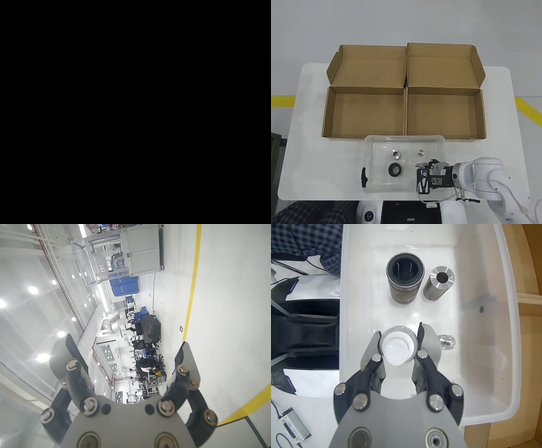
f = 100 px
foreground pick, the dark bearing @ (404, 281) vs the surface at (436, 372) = surface at (436, 372)
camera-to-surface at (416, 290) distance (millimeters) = 154
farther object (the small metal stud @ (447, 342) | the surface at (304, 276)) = surface at (304, 276)
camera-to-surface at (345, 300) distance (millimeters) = 100
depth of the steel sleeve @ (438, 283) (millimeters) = 149
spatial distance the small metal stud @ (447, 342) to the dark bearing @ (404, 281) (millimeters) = 105
